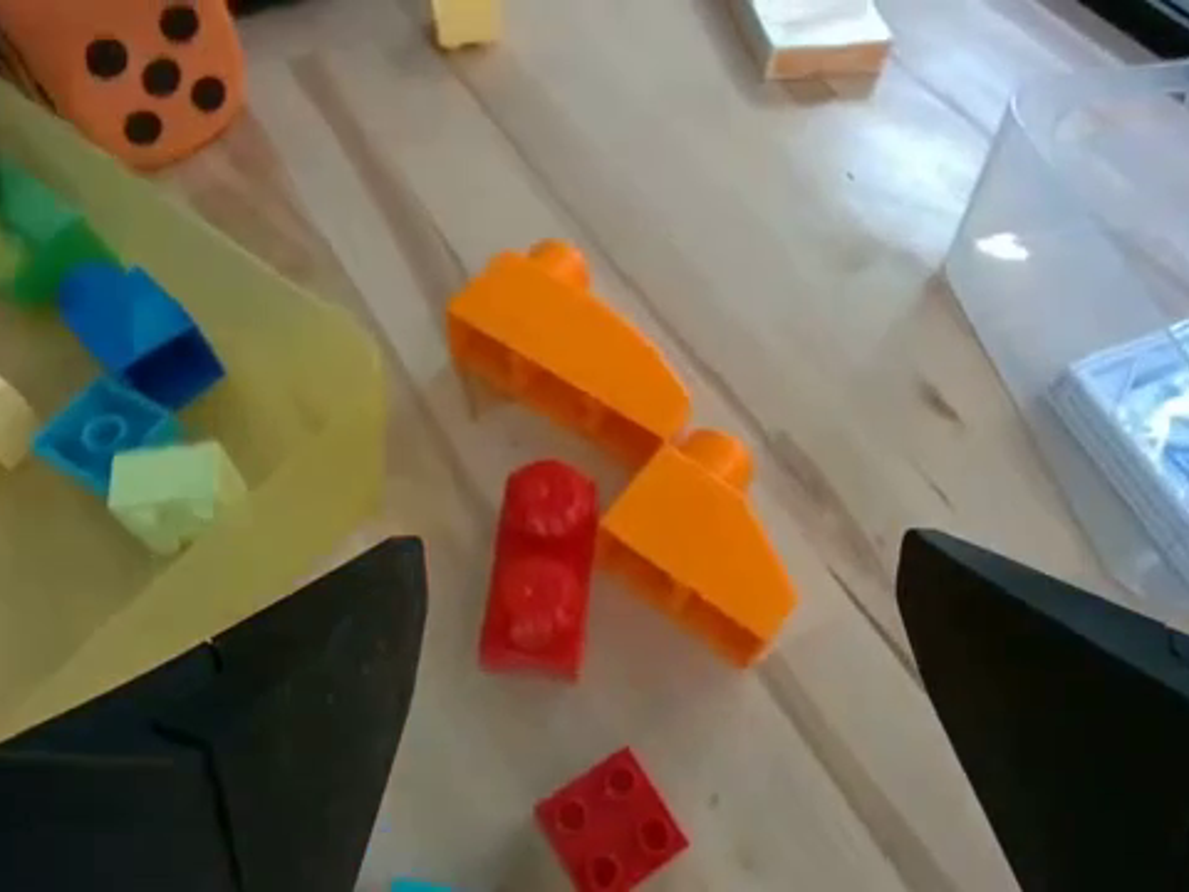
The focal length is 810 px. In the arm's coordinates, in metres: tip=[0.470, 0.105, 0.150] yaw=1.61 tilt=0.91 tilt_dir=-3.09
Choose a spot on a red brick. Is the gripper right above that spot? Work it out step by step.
Red brick: at (541, 566)
Spot straight below the gripper: (648, 773)
Offset right in the image ~ -0.031 m
Offset up in the image ~ 0.051 m
Image right, in the arm's axes = (cos(yaw), sin(yaw)) = (cos(1.61), sin(1.61)) = (-0.039, 0.999)
Image up, in the arm's axes = (-sin(yaw), cos(yaw)) = (-0.999, -0.039)
Move = offset right * image right + offset up * image up = -0.031 * (-0.039, 0.999) + 0.051 * (-0.999, -0.039) = (-0.050, -0.033) m
New position = tip + move = (0.470, 0.105) + (-0.050, -0.033) = (0.420, 0.072) m
Length of the move = sqrt((-0.050)**2 + (-0.033)**2) = 0.060 m
Lined up (within 0.02 m)? 0.060 >= 0.02, so no
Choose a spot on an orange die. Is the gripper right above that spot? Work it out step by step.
Orange die: at (164, 63)
Spot straight below the gripper: (648, 773)
Offset right in the image ~ -0.195 m
Offset up in the image ~ 0.264 m
Image right, in the arm's axes = (cos(yaw), sin(yaw)) = (cos(1.61), sin(1.61)) = (-0.039, 0.999)
Image up, in the arm's axes = (-sin(yaw), cos(yaw)) = (-0.999, -0.039)
Move = offset right * image right + offset up * image up = -0.195 * (-0.039, 0.999) + 0.264 * (-0.999, -0.039) = (-0.256, -0.205) m
New position = tip + move = (0.470, 0.105) + (-0.256, -0.205) = (0.214, -0.100) m
Length of the move = sqrt((-0.256)**2 + (-0.205)**2) = 0.328 m
Lined up (within 0.02 m)? 0.328 >= 0.02, so no
